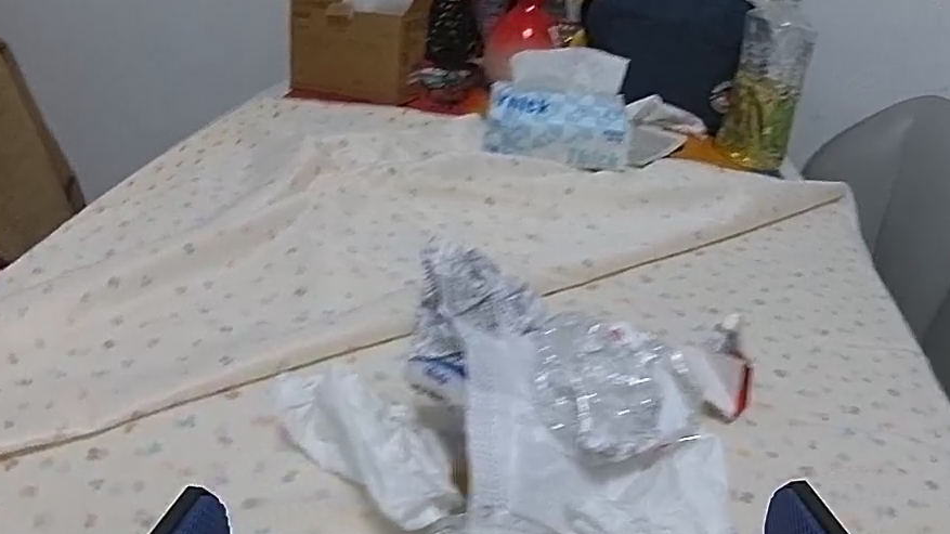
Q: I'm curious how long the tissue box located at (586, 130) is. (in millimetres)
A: 135 millimetres
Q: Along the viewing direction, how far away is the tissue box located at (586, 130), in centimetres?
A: 60.3 centimetres
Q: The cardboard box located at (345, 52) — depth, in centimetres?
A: 72.6 centimetres
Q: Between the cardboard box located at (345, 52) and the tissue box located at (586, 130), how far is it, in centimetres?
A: 31.6 centimetres
